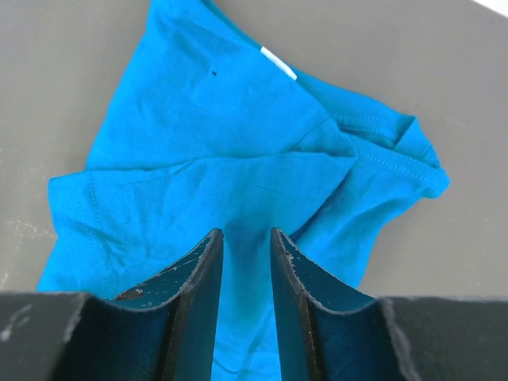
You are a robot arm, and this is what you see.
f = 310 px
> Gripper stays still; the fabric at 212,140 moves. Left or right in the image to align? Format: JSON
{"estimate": "right"}
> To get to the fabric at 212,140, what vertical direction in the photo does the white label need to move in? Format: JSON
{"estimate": "down"}
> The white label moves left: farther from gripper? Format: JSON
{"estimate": false}
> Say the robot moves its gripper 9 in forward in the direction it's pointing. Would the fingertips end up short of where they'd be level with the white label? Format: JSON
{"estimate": false}
